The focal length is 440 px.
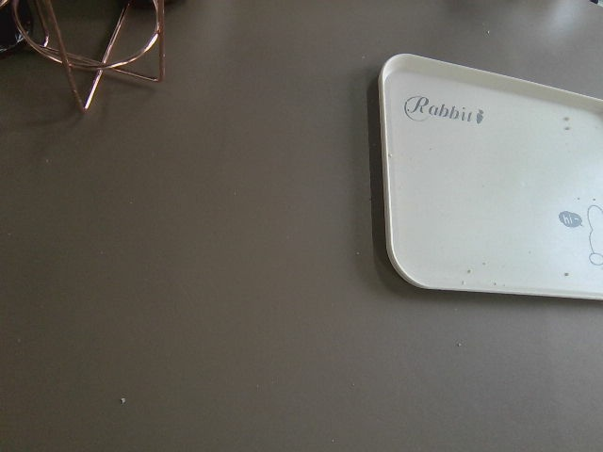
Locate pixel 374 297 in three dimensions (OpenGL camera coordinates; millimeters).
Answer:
(56, -53, -340)

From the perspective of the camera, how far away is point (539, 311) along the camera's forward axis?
1.251ft

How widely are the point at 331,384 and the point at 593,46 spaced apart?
1.662 ft

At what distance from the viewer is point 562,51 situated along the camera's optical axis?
499 millimetres

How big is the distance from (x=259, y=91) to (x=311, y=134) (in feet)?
0.182

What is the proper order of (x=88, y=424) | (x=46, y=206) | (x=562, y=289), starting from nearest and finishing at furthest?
1. (x=88, y=424)
2. (x=46, y=206)
3. (x=562, y=289)

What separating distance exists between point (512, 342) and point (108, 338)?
310 mm

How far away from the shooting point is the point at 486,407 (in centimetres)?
34.0

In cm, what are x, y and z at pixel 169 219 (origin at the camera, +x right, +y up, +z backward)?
(-9.5, 0.6, -31.2)

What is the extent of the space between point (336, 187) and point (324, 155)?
1.16 inches

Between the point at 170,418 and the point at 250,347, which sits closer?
the point at 170,418

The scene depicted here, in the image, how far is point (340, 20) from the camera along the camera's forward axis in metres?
0.415

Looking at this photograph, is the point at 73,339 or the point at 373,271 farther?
the point at 373,271

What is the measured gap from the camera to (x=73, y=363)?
26.9 cm

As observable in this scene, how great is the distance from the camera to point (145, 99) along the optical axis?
334 millimetres

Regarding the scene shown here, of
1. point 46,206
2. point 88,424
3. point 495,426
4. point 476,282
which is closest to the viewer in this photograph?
point 88,424

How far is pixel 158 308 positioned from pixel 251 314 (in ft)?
0.204

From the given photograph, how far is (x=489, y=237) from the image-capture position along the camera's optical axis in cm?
38.8

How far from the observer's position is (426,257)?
0.363m

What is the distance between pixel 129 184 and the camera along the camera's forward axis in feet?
1.023

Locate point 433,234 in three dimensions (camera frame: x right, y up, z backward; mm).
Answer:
(112, -5, -372)

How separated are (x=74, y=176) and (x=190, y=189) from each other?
7.8cm

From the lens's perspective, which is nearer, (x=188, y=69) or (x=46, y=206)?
(x=46, y=206)
